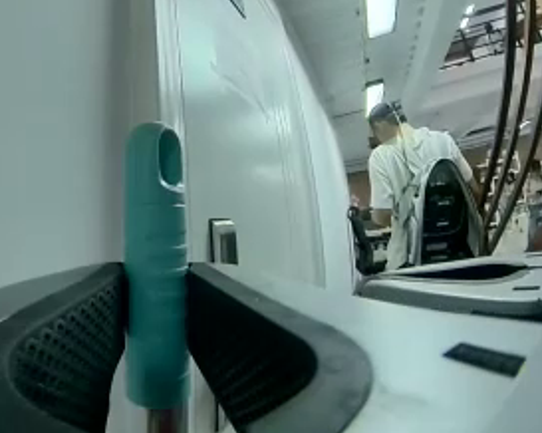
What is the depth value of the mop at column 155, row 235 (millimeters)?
94 millimeters
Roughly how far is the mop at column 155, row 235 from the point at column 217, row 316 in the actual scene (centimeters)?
3.2 centimeters
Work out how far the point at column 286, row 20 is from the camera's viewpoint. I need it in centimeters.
194.5 centimeters
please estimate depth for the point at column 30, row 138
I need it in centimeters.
16.8 centimeters
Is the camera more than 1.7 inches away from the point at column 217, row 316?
yes
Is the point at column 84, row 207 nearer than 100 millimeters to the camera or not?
no
